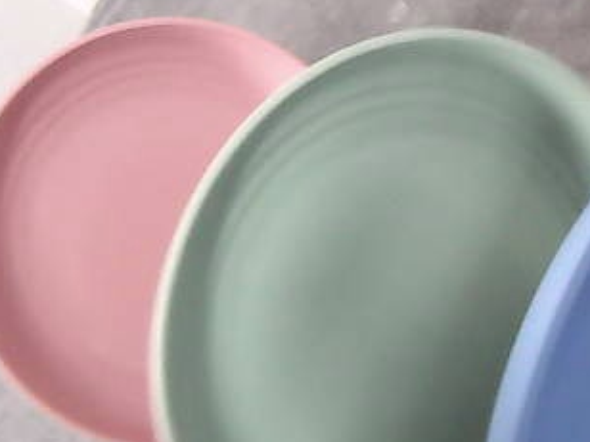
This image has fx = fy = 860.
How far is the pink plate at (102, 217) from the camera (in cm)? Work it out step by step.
True span: about 17.9 cm
Edges: (28, 396), (174, 19)
Span in the image = sqrt((174 - 28)^2 + (396 - 19)^2) = 404 px
Distance = focal length * true span / span in the image = 860 * 17.9 / 404 = 38.1 cm
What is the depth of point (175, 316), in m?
0.245
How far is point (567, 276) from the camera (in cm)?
15.6
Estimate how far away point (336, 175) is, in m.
0.276
